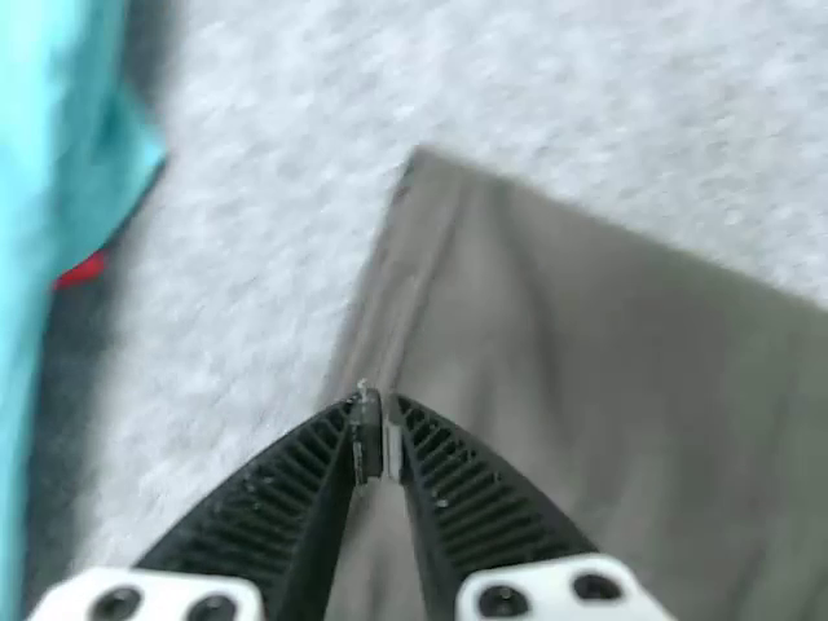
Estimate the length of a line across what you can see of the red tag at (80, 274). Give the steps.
Real size ≈ 1.9 cm
Opposite edges: (59, 289), (104, 259)
Size in the image = √((104 - 59)² + (289 - 259)²) = 54 px
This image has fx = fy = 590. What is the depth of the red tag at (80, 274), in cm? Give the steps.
Distance from the camera = focal length · real size / size in the image = 590 · 1.9 / 54 = 20.8 cm
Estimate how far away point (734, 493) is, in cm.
22.1
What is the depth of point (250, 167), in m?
0.208
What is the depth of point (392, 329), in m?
0.210
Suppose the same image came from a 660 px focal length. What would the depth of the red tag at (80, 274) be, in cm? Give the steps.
Distance from the camera = focal length · real size / size in the image = 660 · 1.9 / 54 = 23.2 cm
